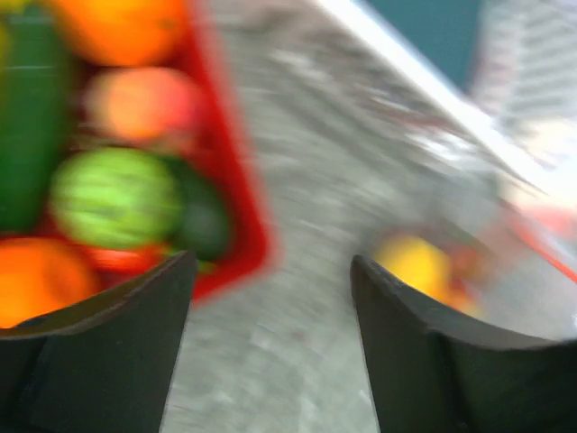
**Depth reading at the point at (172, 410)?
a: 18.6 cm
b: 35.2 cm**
b

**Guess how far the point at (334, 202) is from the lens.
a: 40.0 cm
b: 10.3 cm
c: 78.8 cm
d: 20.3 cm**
a

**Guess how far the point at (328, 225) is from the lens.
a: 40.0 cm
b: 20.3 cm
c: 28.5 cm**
a

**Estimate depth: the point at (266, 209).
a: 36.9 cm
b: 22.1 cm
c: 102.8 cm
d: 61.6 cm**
a

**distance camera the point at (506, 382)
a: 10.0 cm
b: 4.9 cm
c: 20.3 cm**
b

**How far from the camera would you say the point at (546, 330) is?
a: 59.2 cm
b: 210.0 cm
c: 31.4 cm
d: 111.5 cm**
a

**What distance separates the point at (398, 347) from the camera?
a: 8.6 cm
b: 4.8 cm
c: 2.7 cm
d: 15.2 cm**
a

